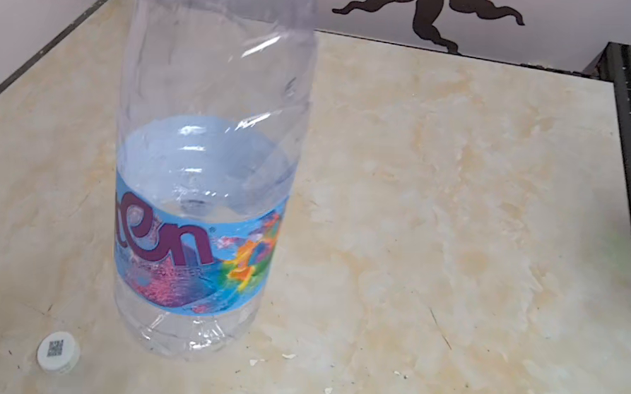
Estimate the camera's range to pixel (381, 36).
Approx. 72.8 cm
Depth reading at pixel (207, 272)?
Approx. 17.4 cm
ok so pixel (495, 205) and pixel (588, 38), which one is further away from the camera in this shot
Pixel (588, 38)
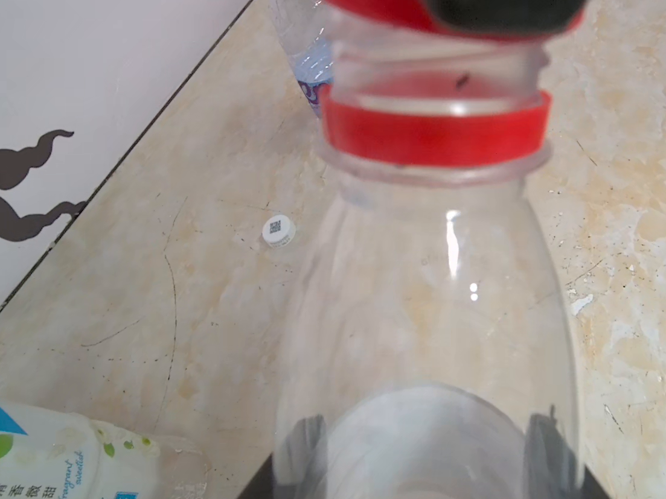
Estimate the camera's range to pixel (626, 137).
Approx. 31.1 cm
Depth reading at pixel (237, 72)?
Approx. 60.5 cm
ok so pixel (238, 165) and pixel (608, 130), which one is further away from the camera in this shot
Pixel (238, 165)
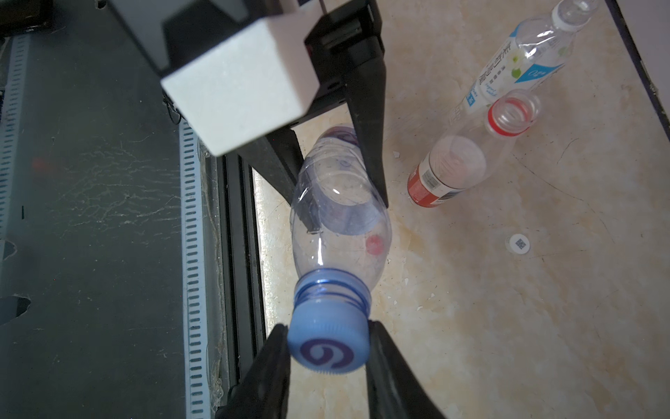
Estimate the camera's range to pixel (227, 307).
Approx. 38.0 cm
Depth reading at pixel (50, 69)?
Approx. 49.4 cm
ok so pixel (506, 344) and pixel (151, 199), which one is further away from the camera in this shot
Pixel (151, 199)
